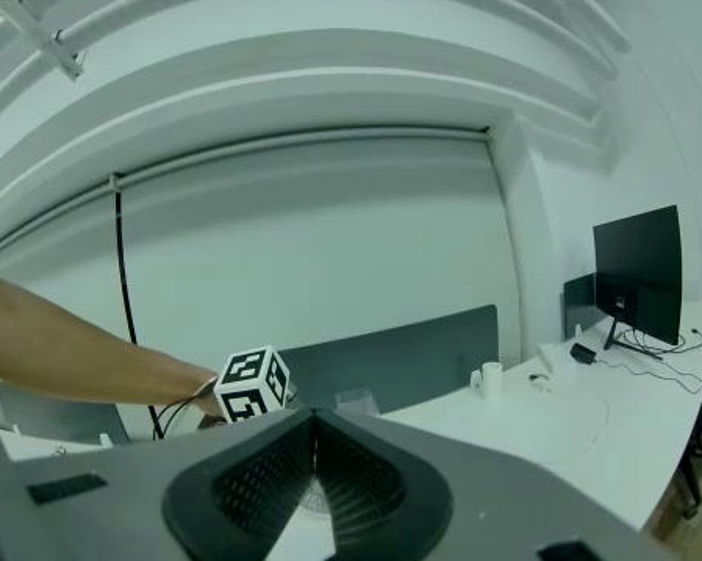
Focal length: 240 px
Hey, which is nearer the camera, the surface at (347, 138) or the surface at (426, 364)?
the surface at (426, 364)
Say how much deeper the surface at (458, 141) sits than the surface at (235, 214). In cm, please. A rough figure will do.
22 centimeters
distance from camera to the surface at (293, 266) (cm)? A rough figure will do.
83 centimeters
The surface at (130, 339) further away than the surface at (315, 503)? Reply YES or NO.
YES
What's the length of the vector from the surface at (347, 138) to the surface at (315, 503) (cm)? A rough figure will do.
112 centimeters
